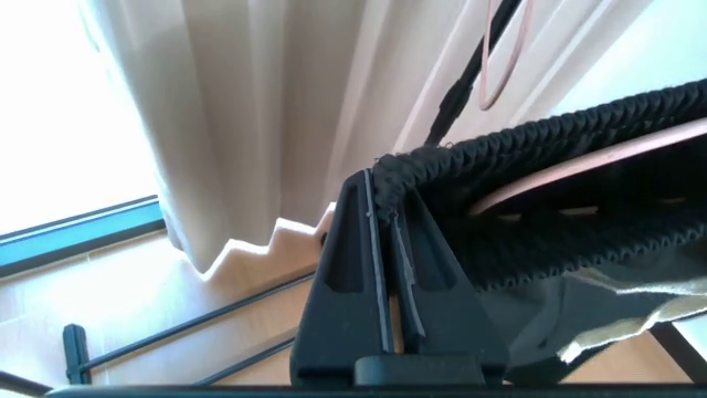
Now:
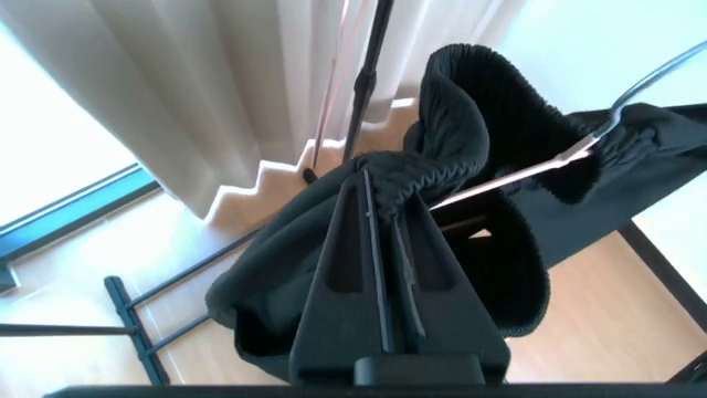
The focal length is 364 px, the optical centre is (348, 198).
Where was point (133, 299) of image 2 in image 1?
[92, 358]
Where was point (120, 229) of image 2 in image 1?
[103, 270]
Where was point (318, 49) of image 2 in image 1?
[370, 102]
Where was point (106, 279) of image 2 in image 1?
[67, 327]
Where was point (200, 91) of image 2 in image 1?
[252, 107]
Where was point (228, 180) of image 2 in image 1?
[240, 233]
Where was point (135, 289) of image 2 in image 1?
[99, 345]
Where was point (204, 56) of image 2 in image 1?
[266, 73]
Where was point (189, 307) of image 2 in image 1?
[160, 378]
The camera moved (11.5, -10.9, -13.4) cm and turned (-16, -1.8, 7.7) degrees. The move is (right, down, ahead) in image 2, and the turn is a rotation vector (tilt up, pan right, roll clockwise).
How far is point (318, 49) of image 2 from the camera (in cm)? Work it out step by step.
In image 1: (370, 102)
Lens distortion: small
Corrected for the turn = (370, 102) rotated by (16, 1.8, -7.7) degrees = (363, -22)
Shift in y = -22 - 49 = -71 px
Pixels from centre = -22 - 198 = -220 px
Depth = (focal length · move down - pixels from centre · move ahead) / shift = (364 · (-10.9) - (-220) · (-13.4)) / (-71) = (-3967.6 - 2948) / (-71) = -6915.6 / (-71) = 97.4 cm
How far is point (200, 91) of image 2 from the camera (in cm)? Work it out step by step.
In image 1: (252, 107)
Lens distortion: small
Corrected for the turn = (252, 107) rotated by (16, 1.8, -7.7) degrees = (234, 5)
Shift in y = 5 - 91 = -86 px
Pixels from centre = 5 - 198 = -193 px
Depth = (focal length · move down - pixels from centre · move ahead) / shift = (364 · (-10.9) - (-193) · (-13.4)) / (-86) = (-3967.6 - 2586.2) / (-86) = -6553.8 / (-86) = 76.2 cm
